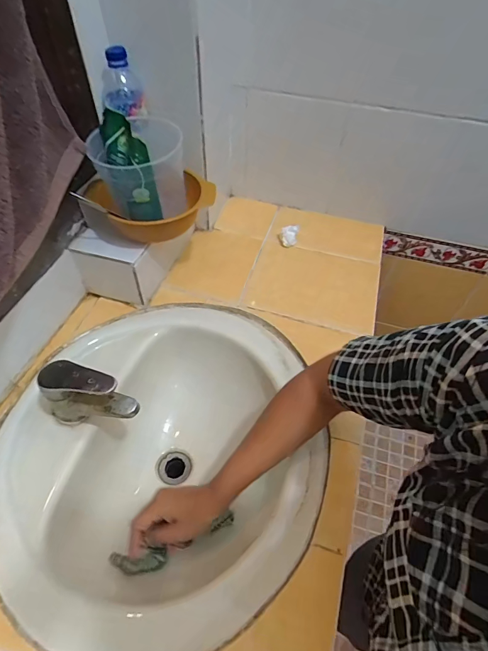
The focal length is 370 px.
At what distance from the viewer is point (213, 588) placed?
0.45m

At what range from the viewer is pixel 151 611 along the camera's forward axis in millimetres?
428

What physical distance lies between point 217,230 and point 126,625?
27.15 inches

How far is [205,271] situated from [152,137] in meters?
0.25

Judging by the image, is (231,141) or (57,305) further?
(231,141)

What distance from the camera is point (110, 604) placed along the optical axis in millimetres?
430

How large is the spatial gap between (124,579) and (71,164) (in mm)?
570

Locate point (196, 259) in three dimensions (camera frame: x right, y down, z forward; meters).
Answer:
(-0.097, -0.136, 0.766)

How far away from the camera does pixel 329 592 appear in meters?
0.43

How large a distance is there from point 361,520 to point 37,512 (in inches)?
46.05

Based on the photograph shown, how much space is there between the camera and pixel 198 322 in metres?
0.68

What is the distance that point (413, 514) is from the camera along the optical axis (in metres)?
0.29

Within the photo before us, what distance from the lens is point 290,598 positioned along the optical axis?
1.417 ft

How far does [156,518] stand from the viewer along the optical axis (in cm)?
48.4

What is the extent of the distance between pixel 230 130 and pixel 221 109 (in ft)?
0.21

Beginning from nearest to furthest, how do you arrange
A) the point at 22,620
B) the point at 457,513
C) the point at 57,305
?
the point at 457,513, the point at 22,620, the point at 57,305

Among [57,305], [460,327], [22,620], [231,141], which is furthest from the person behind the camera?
[231,141]

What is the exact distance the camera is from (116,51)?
578mm

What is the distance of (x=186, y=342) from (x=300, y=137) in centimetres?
53.2

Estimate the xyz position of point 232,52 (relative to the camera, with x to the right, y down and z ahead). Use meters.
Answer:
(-0.021, -0.526, 0.722)

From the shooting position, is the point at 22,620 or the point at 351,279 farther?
the point at 351,279

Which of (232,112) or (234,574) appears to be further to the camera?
(232,112)

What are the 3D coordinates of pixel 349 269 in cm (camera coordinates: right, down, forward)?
(22.0, -11.7, 78.0)
